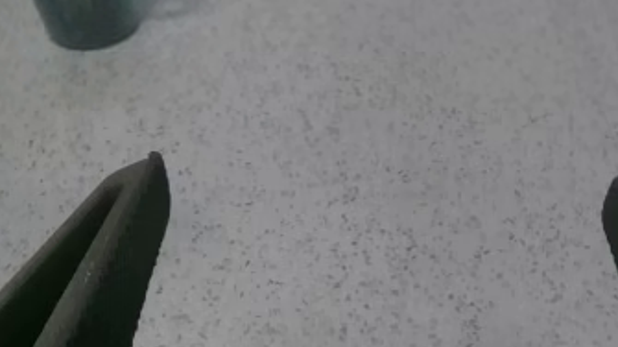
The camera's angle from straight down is 46°.
